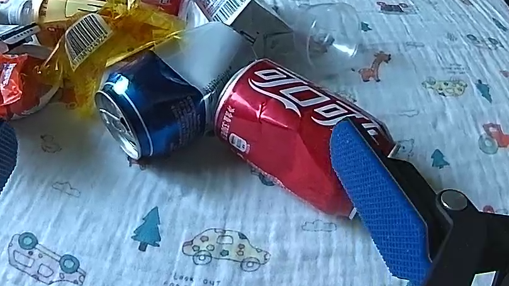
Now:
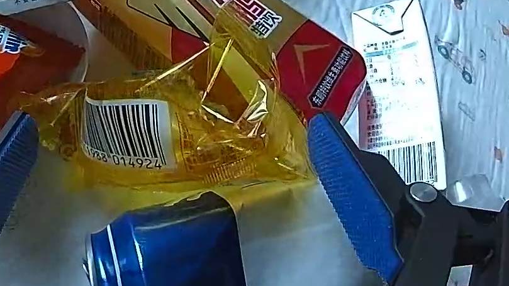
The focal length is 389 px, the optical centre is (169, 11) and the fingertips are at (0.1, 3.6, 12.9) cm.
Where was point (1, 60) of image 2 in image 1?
[19, 59]
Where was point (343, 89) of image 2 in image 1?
out of view
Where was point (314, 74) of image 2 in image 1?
out of view
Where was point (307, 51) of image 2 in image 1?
out of view
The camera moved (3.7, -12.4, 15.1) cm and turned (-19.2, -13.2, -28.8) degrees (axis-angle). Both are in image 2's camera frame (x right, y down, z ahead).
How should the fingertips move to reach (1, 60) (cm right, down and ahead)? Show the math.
Match in image 1: (19, 59)
Lens distortion: noticeable, but triangulation still works here
Corrected for the turn = (19, 59) rotated by (19.2, 13.2, 28.8) degrees = (136, -123)
Shift in y = -123 - 60 = -183 px
Pixels from centre = -123 - 11 = -134 px
Depth = (focal length * move down - pixels from centre * move ahead) / shift = (389 * (-12.4) - (-134) * 15.1) / (-183) = (-4823.6 - (-2023.4)) / (-183) = -2800.2 / (-183) = 15.3 cm
Right of the camera ≈ -7.1 cm
Down from the camera ≈ 2.1 cm
From the fingertips = (right, down, depth) - fingertips = (-7.1, 2.1, 15.3) - (0.1, 3.6, 12.9) = (-7.2, -1.5, 2.4) cm
Would closing now pinch that exact spot? no
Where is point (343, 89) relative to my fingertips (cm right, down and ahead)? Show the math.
Match in image 1: out of view, so can't triangulate
Depth by eye ≈ 14.4 cm
Right of the camera ≈ 7.0 cm
Down from the camera ≈ 3.2 cm
From the fingertips = (right, down, depth) - fingertips = (7.0, 3.2, 14.4) - (0.1, 3.6, 12.9) = (6.9, -0.4, 1.5) cm
Would closing now pinch that exact spot? no
